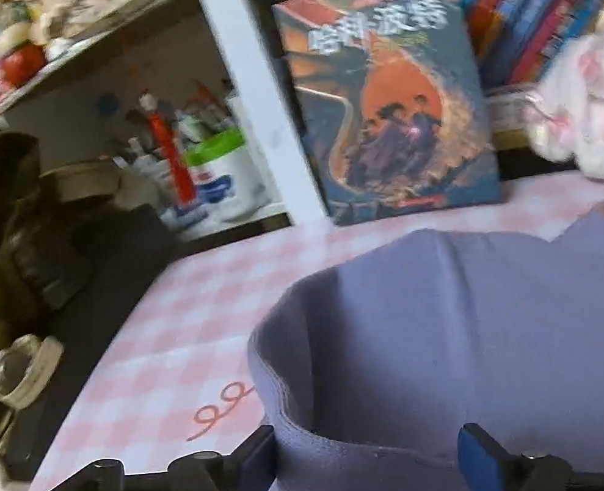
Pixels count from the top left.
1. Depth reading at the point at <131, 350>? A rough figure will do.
approx. 395 mm
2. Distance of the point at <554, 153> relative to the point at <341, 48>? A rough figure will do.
approx. 221 mm
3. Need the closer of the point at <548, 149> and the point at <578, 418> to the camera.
the point at <578, 418>
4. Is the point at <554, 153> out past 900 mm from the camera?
nope
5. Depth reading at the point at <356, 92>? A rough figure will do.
approx. 399 mm
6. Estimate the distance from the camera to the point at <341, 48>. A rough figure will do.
approx. 390 mm
